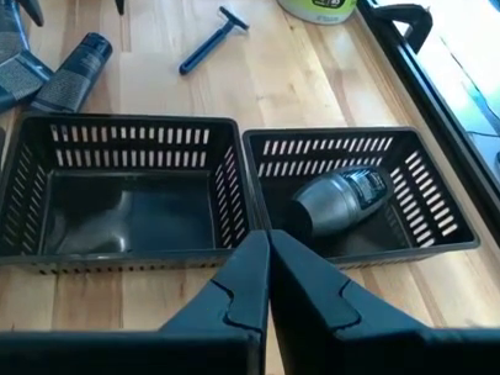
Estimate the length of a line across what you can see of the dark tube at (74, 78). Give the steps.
Real size ≈ 3.4 cm
Edge pixels: (60, 67), (90, 90)
Size in pixels = √((90 - 60)² + (90 - 67)²) = 38 px
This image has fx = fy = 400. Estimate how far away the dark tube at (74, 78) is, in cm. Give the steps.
Depth = focal length × real size / size in pixels = 400 × 3.4 / 38 = 35.8 cm
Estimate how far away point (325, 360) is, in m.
0.060
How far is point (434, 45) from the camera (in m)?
2.170
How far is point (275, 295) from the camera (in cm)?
8.9
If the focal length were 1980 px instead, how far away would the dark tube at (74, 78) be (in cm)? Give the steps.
Depth = focal length × real size / size in pixels = 1980 × 3.4 / 38 = 177.2 cm
